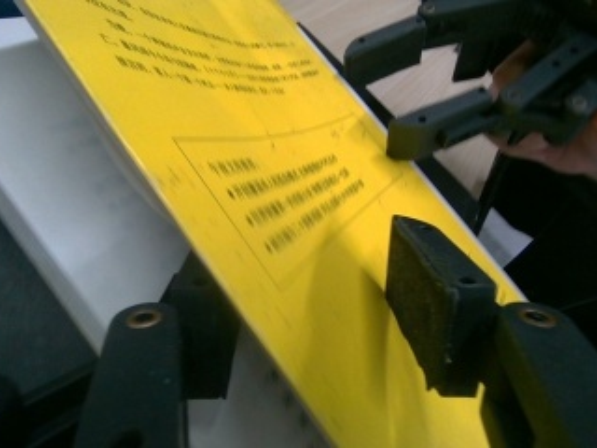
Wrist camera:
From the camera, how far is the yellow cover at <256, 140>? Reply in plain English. 12.0 cm or so.
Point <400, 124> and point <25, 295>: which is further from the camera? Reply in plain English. Point <400, 124> is further.
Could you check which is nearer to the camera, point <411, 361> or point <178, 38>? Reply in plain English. Closer: point <411, 361>
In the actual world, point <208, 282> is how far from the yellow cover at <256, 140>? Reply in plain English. Roughly 5.8 cm.
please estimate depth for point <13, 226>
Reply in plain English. It's about 9.7 cm away.
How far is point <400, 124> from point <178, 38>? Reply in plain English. I get 8.6 cm.
